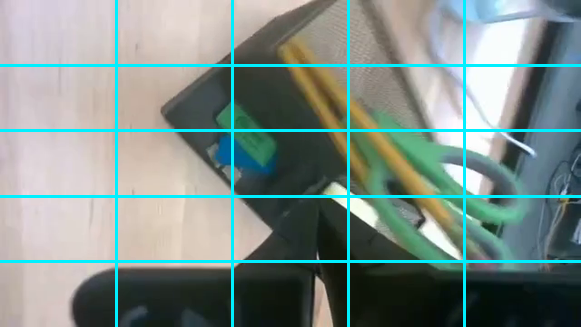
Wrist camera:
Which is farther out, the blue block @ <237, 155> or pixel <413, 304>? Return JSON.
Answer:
{"answer": "blue block @ <237, 155>"}
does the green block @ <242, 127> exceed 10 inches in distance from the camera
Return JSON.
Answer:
{"answer": false}
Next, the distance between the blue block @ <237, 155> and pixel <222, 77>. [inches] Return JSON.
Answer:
{"answer_in": 2.1}
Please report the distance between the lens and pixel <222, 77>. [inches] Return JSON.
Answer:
{"answer_in": 7.4}
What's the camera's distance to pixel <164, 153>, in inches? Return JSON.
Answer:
{"answer_in": 7.8}
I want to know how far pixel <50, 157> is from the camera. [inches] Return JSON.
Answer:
{"answer_in": 6.8}
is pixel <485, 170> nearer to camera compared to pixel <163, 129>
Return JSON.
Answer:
{"answer": true}
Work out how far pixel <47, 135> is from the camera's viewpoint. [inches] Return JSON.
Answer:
{"answer_in": 6.7}
